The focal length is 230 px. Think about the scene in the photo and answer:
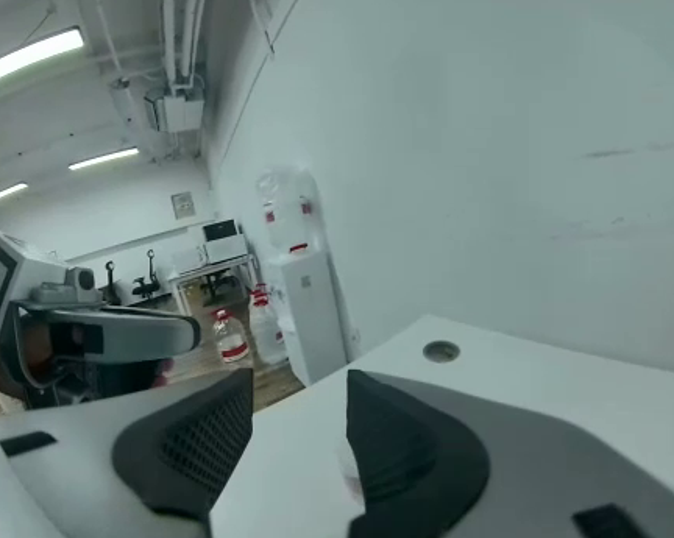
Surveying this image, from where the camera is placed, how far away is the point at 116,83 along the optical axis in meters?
1.242

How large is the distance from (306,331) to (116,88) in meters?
2.880

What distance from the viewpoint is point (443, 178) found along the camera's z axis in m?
0.639

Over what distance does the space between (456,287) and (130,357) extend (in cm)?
79.7

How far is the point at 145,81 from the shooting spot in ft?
5.757

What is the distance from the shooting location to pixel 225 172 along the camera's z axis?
295.0 cm

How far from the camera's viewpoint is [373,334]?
118.8 cm

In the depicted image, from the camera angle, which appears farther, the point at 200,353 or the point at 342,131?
the point at 200,353

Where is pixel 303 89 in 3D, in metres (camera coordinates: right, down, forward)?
(-0.138, -0.895, 0.982)

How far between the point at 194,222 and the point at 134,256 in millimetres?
1526

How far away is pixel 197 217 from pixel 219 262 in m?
3.067

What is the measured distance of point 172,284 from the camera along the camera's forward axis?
7.048 ft

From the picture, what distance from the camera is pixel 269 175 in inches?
44.58

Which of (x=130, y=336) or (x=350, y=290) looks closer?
(x=130, y=336)

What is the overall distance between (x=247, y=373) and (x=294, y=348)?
135.8 cm

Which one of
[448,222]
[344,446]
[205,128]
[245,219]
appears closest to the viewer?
[344,446]

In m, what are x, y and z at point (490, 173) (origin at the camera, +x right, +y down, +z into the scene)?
(0.392, -0.229, 0.527)

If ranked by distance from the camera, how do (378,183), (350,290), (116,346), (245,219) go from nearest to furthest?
1. (116,346)
2. (378,183)
3. (350,290)
4. (245,219)

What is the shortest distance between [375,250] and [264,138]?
124.2 centimetres

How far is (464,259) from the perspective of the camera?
674 mm

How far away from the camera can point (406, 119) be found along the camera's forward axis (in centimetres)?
65.1

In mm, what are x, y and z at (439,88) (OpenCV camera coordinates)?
(296, -480, 528)

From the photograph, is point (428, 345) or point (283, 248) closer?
point (428, 345)
